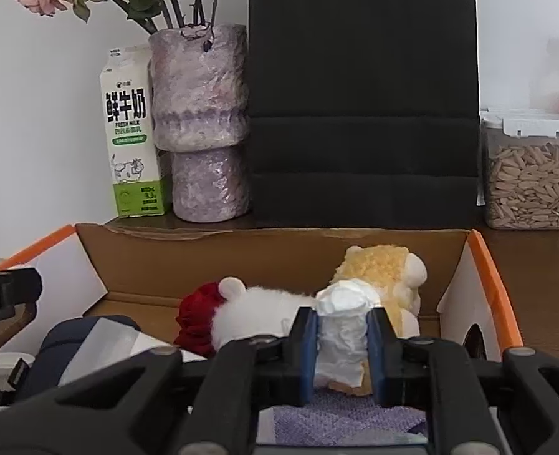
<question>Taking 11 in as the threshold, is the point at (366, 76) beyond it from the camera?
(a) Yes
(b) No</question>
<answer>(a) Yes</answer>
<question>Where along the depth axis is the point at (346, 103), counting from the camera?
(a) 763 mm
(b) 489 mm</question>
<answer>(b) 489 mm</answer>
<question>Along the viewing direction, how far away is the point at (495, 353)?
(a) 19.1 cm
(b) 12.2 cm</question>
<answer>(a) 19.1 cm</answer>
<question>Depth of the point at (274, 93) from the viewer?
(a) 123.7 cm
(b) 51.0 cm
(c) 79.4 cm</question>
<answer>(b) 51.0 cm</answer>
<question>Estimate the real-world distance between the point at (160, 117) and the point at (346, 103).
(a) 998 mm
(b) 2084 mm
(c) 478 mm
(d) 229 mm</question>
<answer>(d) 229 mm</answer>
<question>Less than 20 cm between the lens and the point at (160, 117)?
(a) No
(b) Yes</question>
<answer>(a) No</answer>
